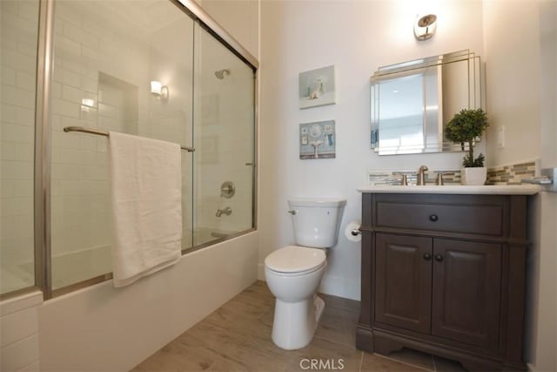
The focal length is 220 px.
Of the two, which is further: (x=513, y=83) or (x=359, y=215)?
(x=359, y=215)

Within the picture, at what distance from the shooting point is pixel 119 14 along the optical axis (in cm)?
172

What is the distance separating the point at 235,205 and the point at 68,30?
1605 mm

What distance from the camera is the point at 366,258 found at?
44.4 inches

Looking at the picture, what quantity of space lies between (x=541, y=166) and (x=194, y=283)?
174 cm

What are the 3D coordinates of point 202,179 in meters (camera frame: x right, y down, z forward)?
(-0.64, -0.05, 1.85)

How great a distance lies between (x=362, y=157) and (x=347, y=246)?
694mm

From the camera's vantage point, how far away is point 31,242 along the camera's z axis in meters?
0.86

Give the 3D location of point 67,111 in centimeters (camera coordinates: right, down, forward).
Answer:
(-137, -48, 143)

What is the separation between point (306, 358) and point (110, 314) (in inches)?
37.0

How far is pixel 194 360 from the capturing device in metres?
1.10

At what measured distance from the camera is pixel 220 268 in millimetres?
1595

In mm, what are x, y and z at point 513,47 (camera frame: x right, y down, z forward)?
(1135, -670, 1066)

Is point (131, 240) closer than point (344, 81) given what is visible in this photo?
Yes

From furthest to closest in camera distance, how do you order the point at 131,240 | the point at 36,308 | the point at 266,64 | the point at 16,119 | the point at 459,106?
the point at 266,64 > the point at 459,106 > the point at 16,119 > the point at 131,240 > the point at 36,308

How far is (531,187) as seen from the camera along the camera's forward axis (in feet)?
2.81

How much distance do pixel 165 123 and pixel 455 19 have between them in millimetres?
2137

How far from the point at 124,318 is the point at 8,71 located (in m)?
1.39

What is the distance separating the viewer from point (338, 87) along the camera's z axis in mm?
1725

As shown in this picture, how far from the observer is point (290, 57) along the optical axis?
192 centimetres

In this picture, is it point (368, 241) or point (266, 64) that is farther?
point (266, 64)

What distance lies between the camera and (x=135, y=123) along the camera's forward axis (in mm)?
1739

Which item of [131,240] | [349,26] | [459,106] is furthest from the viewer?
[349,26]
